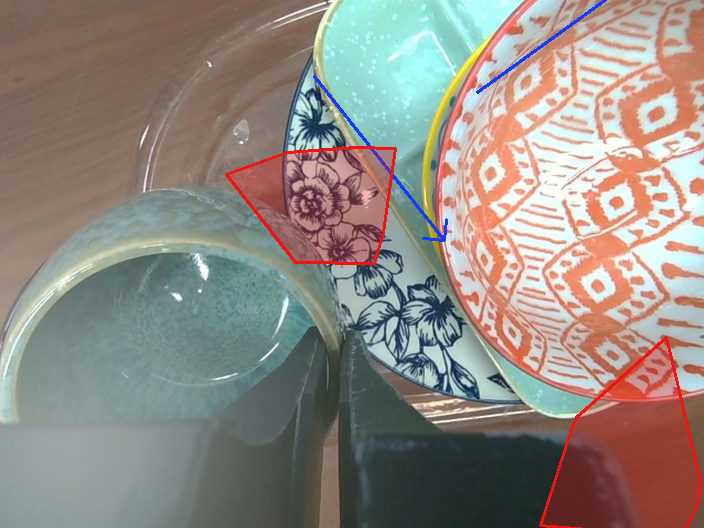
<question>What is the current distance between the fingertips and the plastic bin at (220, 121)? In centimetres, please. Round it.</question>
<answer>about 17 centimeters</answer>
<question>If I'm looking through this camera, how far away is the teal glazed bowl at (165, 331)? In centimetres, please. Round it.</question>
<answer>about 15 centimeters</answer>
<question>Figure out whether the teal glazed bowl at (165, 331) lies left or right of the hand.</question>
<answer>left</answer>
